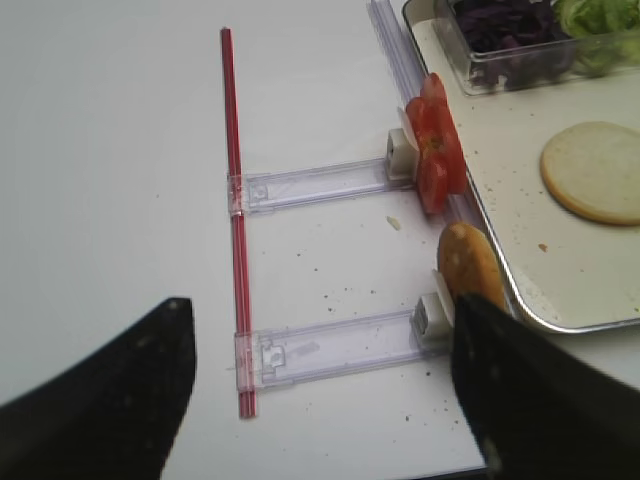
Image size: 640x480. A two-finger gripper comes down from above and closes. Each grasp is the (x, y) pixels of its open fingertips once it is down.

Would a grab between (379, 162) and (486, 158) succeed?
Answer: Yes

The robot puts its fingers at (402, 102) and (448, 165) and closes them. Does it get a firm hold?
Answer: No

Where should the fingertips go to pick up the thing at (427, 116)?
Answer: [[373, 147], [475, 128]]

